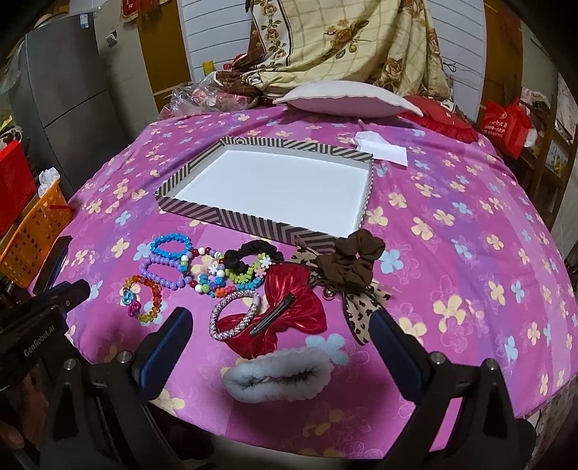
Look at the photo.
Q: How much farther away does the pale cushion at (346, 99) sit than the brown scrunchie at (357, 263)?
Options: 63.5 cm | 30.3 cm | 6.9 cm | 14.4 cm
A: 30.3 cm
Q: Distance of the red bow clip at (289, 314) from camera < 50 cm?
Options: No | Yes
A: Yes
Q: So is the bare white floor at (274, 184) further from the camera than 84 cm, would you say?
Options: No | Yes
A: No
Q: Range to pixel (435, 123)?
Options: 36.1 cm | 52.8 cm | 113.2 cm | 77.3 cm
A: 52.8 cm
Q: Hey, which is nearer the camera, pixel (357, 71) or pixel (123, 234)?
Options: pixel (357, 71) | pixel (123, 234)
A: pixel (123, 234)
